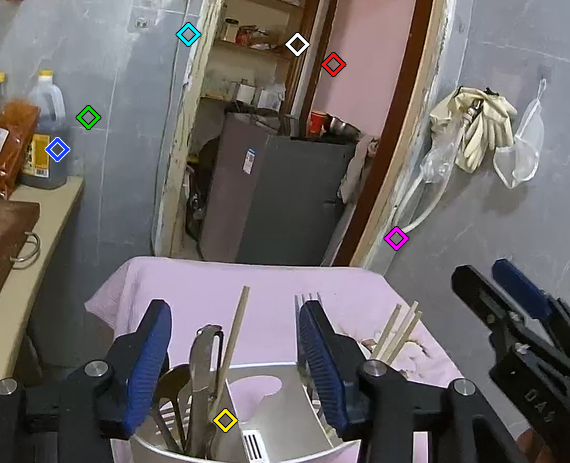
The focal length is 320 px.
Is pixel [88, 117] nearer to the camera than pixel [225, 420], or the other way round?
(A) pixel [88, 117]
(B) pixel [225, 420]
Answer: B
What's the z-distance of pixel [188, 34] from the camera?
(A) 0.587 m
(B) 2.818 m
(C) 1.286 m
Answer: A
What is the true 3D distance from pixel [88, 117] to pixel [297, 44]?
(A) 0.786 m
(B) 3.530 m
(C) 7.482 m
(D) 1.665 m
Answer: D
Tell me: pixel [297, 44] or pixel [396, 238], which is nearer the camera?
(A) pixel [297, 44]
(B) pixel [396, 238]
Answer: B
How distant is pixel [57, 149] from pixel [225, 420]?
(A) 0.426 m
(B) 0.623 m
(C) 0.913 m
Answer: B
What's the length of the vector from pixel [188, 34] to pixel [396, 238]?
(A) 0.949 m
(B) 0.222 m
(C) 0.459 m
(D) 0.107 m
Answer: A
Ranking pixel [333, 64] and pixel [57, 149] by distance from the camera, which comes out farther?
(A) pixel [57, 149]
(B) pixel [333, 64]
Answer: B
